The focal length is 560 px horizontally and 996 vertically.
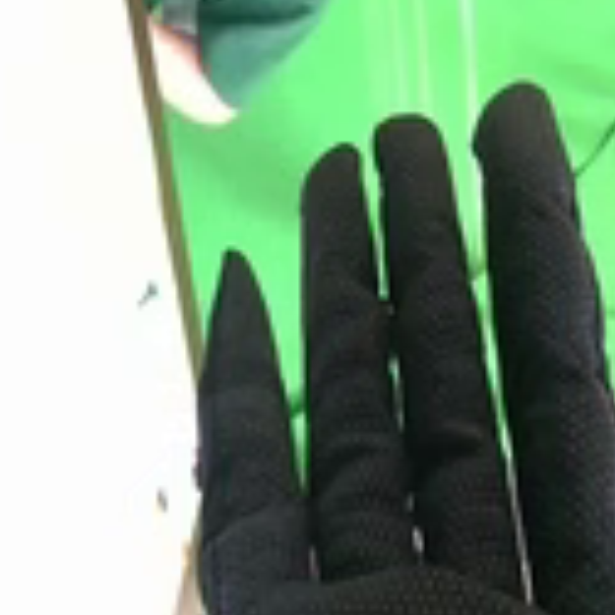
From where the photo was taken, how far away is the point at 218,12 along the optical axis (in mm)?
867

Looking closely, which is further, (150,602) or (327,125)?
(327,125)

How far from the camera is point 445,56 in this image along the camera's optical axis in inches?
51.75

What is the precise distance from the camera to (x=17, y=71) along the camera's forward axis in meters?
0.297

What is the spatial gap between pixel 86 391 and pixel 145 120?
19.0 cm

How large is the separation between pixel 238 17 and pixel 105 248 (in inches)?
21.43

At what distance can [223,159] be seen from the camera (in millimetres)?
1369

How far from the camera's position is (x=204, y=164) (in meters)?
1.372

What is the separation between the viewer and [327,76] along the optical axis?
133.3cm

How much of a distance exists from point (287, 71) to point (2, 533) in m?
1.157

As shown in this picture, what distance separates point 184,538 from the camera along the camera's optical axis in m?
0.425

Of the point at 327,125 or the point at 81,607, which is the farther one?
the point at 327,125

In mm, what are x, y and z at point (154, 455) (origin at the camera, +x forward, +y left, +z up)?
(393, 100, -57)

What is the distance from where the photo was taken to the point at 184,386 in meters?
0.475

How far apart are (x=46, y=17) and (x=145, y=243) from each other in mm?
120

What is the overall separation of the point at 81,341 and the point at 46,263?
1.22 inches

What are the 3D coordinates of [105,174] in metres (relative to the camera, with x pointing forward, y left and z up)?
(0.383, 0.125, 0.046)

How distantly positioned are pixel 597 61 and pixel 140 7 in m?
1.186

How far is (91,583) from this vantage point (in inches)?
11.43

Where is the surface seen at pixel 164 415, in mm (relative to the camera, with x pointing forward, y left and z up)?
(423, 100, -45)
